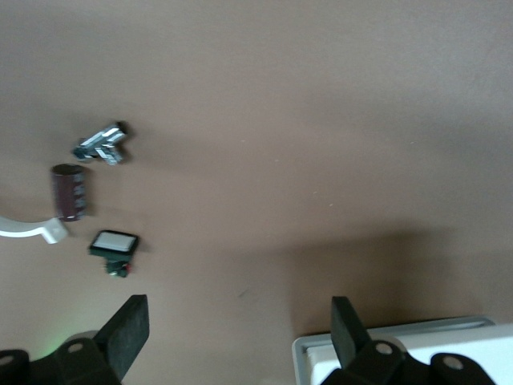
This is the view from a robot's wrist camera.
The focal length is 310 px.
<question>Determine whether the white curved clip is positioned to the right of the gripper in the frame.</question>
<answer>No</answer>
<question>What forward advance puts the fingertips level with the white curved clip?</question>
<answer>20.8cm more.</answer>
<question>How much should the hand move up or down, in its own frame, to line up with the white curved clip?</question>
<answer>Shift 0.2cm up to line up.</answer>
